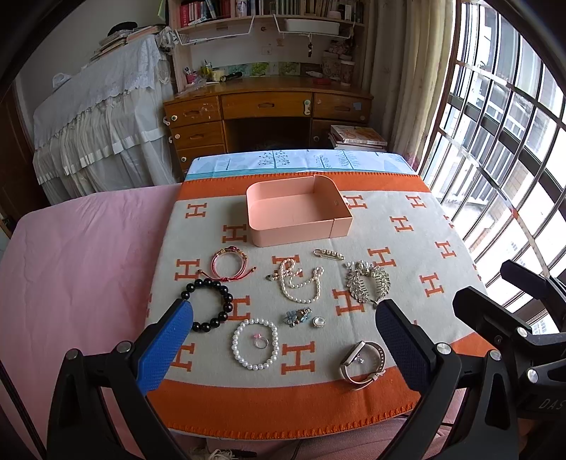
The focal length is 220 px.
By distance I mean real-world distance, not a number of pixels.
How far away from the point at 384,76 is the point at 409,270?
1093 mm

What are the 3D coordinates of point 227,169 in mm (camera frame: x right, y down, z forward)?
(-142, -185, 540)

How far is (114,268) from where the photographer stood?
19.35 inches

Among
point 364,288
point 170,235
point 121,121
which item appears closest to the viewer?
point 364,288

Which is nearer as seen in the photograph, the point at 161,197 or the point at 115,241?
the point at 115,241

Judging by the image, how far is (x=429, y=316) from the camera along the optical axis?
0.289 meters

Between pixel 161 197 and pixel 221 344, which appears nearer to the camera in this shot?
pixel 221 344

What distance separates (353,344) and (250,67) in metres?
1.703

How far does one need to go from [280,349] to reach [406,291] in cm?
22.9

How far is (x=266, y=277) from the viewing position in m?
0.344

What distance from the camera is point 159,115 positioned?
1020 millimetres

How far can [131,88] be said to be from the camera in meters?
0.795

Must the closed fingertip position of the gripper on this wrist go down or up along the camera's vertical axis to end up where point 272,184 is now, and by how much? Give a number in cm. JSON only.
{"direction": "up", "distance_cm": 14.7}

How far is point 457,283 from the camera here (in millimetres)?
322

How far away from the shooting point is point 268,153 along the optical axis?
59.0 cm

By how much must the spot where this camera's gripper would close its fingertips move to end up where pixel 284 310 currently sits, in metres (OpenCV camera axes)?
(0.004, 0.070, 0.180)

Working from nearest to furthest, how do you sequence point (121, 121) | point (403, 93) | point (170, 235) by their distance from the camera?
1. point (170, 235)
2. point (403, 93)
3. point (121, 121)

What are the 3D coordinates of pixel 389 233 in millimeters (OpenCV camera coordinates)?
(218, -14, 402)

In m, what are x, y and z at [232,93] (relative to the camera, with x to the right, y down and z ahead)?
(-0.259, -0.767, 0.940)

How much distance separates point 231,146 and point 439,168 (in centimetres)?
119.8

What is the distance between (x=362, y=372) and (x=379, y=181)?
1.462 ft

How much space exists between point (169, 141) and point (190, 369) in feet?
4.353

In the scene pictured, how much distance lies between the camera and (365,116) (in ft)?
3.402

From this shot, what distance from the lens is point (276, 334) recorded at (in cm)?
28.5

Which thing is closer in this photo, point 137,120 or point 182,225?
point 182,225

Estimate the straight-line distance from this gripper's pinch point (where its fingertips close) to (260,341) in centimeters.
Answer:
18.7

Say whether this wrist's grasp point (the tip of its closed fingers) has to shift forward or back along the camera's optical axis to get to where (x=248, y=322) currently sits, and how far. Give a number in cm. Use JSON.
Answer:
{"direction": "forward", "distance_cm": 16.7}
